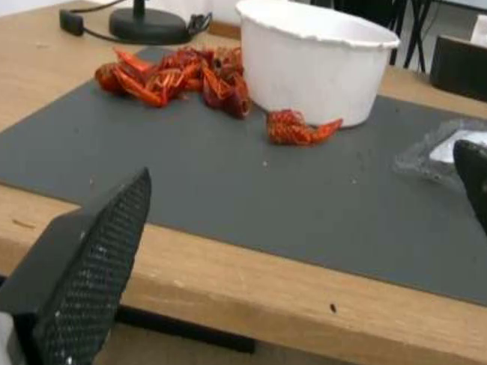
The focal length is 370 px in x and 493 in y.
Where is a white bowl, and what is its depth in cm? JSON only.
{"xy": [313, 60], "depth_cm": 41.9}
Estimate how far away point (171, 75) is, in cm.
45.1
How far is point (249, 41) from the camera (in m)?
0.462
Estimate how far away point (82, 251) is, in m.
0.080
